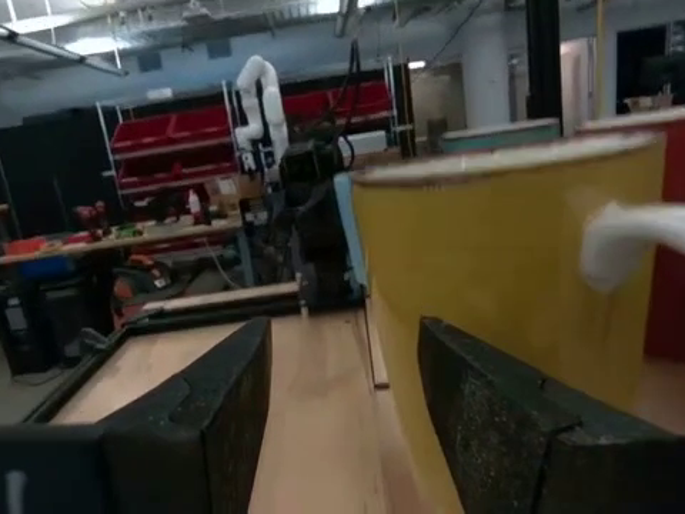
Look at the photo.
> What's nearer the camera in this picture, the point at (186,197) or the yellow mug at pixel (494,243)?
the yellow mug at pixel (494,243)
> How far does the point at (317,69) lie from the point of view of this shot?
4.65 metres
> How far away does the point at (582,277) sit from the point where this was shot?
0.12 metres
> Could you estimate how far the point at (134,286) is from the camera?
2.63 metres
